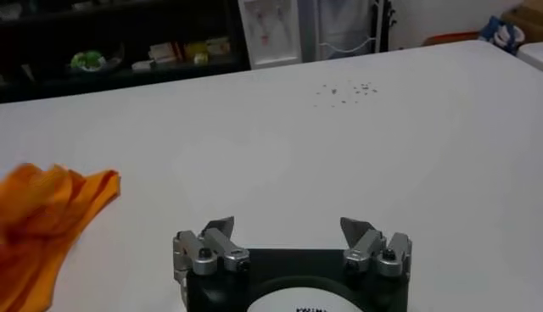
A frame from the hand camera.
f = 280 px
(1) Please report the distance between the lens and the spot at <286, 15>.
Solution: 144.8 cm
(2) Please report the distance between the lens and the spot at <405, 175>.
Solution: 32.7 cm
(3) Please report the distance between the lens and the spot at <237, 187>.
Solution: 35.1 cm
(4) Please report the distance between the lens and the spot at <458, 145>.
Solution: 35.3 cm
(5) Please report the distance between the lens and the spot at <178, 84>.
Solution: 64.1 cm
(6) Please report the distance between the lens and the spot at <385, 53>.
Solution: 60.3 cm
